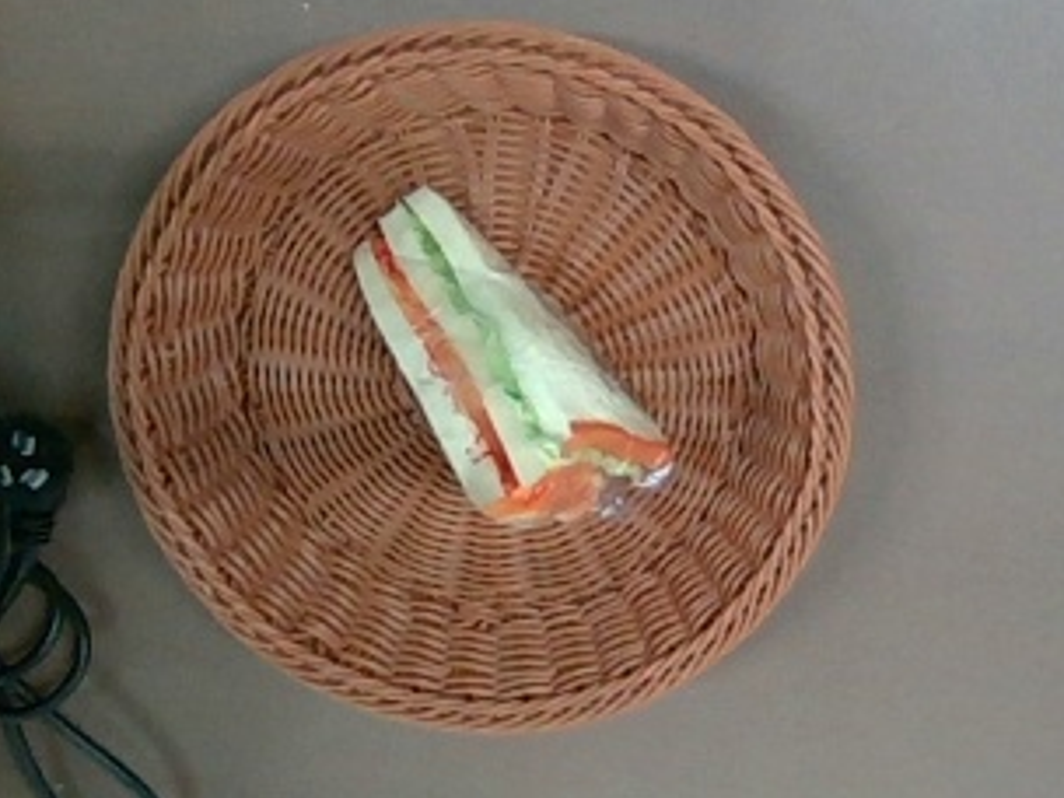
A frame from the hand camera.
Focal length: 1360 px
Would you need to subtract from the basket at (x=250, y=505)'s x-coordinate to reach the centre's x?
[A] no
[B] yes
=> A
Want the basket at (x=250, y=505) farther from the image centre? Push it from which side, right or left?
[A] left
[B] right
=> B
